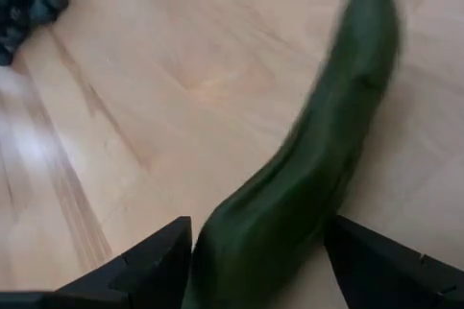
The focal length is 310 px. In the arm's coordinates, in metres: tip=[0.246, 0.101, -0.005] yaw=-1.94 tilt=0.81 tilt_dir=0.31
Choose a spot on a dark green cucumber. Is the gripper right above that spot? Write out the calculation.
Dark green cucumber: pixel (315, 182)
Going straight down, the gripper lands at: (259, 226)
Error right in the image ≈ 0.022 m
Error up in the image ≈ 0.014 m
Image right, in the arm's axes = (cos(yaw), sin(yaw)) = (cos(-1.94), sin(-1.94)) = (-0.361, -0.933)
Image up, in the arm's axes = (-sin(yaw), cos(yaw)) = (0.933, -0.361)
Move = error right × image right + error up × image up = 0.022 × (-0.361, -0.933) + 0.014 × (0.933, -0.361) = (0.005, -0.026) m
Target = tip + move = (0.246, 0.101) + (0.005, -0.026) = (0.251, 0.075) m
Distance to move = √(0.005² + (-0.026)²) = 0.026 m
Lined up (within 0.02 m)? 0.026 ≥ 0.02, so no
